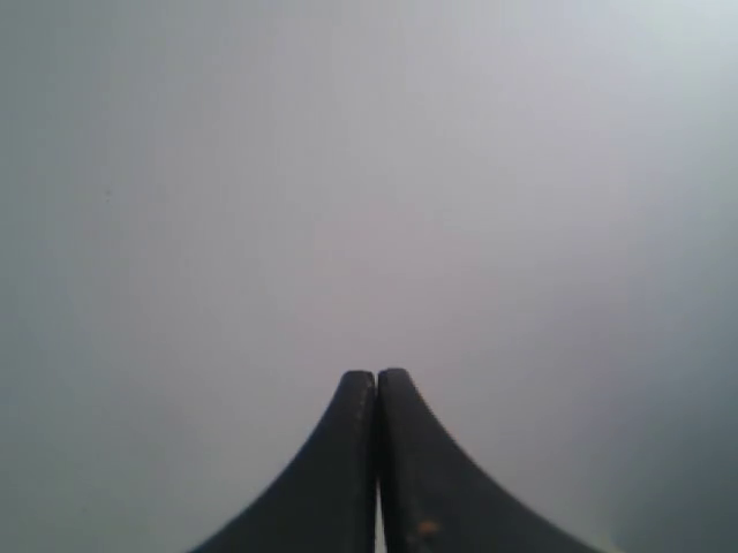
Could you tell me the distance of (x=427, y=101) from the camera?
575 mm

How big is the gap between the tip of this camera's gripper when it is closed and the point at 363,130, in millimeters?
483

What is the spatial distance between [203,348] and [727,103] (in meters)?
0.606

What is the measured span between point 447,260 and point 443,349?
0.101 meters

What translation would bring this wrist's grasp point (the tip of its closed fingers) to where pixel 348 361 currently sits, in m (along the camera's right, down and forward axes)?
(-0.022, 0.084, 0.504)

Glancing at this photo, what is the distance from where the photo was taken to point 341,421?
9.4 cm

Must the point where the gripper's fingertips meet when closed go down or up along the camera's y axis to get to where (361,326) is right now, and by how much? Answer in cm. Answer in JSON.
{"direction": "down", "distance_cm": 4.5}

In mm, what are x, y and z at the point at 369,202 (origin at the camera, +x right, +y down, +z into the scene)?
(2, -54, 590)

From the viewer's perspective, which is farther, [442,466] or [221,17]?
[221,17]

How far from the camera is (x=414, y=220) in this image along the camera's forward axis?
59.6 centimetres

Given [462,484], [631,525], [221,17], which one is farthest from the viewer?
[631,525]

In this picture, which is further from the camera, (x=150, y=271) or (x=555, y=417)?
(x=555, y=417)

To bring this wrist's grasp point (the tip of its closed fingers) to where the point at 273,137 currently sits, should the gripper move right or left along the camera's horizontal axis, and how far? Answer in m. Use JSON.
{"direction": "left", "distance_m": 0.096}

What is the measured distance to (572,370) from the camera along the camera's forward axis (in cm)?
64.5

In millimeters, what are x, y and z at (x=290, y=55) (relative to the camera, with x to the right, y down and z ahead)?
(-76, -194, 558)

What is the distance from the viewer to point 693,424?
0.669 m

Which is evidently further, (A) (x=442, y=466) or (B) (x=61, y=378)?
(B) (x=61, y=378)

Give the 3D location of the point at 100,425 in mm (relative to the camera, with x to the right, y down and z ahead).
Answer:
(-288, 185, 620)

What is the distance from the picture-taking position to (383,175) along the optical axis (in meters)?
0.585

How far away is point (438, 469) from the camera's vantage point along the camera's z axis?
0.079 m

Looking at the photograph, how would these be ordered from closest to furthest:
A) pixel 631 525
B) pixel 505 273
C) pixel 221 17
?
pixel 221 17 < pixel 505 273 < pixel 631 525

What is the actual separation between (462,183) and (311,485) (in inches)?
21.12

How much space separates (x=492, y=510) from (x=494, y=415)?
2.028ft

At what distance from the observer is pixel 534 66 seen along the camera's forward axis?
574 mm

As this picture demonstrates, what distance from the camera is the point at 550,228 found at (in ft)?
1.987

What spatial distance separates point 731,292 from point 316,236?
1.509 feet

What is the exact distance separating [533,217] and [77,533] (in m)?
0.608
